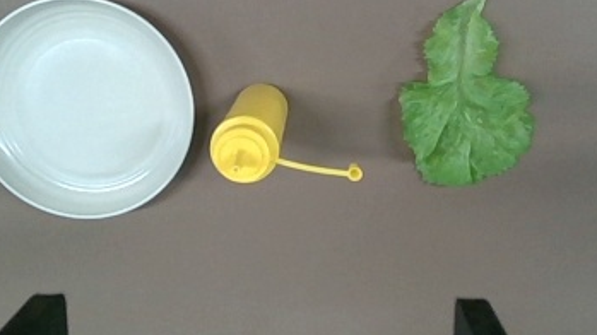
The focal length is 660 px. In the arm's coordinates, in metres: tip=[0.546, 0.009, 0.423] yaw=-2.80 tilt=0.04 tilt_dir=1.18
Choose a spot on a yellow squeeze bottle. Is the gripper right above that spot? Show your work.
Yellow squeeze bottle: at (247, 139)
Going straight down, the gripper lands at: (306, 71)
Gap right in the picture ≈ -0.036 m
Gap up in the picture ≈ -0.022 m
Picture right, in the arm's axes = (cos(yaw), sin(yaw)) = (cos(-2.80), sin(-2.80)) = (-0.942, -0.335)
Picture up, in the arm's axes = (-sin(yaw), cos(yaw)) = (0.335, -0.942)
Move = gap right × picture right + gap up × picture up = -0.036 × (-0.942, -0.335) + (-0.022) × (0.335, -0.942) = (0.027, 0.033) m
New position = tip + move = (0.546, 0.009) + (0.027, 0.033) = (0.573, 0.042) m
Distance to move = √(0.027² + 0.033²) = 0.043 m
Lined up (within 0.02 m)? 0.043 ≥ 0.02, so no
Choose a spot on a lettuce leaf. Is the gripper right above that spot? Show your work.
Lettuce leaf: at (467, 122)
Going straight down, the gripper lands at: (306, 71)
Gap right in the picture ≈ 0.141 m
Gap up in the picture ≈ -0.044 m
Picture right, in the arm's axes = (cos(yaw), sin(yaw)) = (cos(-2.80), sin(-2.80)) = (-0.942, -0.335)
Picture up, in the arm's axes = (-sin(yaw), cos(yaw)) = (0.335, -0.942)
Move = gap right × picture right + gap up × picture up = 0.141 × (-0.942, -0.335) + (-0.044) × (0.335, -0.942) = (-0.148, -0.006) m
New position = tip + move = (0.546, 0.009) + (-0.148, -0.006) = (0.398, 0.003) m
Distance to move = √((-0.148)² + (-0.006)²) = 0.148 m
Lined up (within 0.02 m)? 0.148 ≥ 0.02, so no
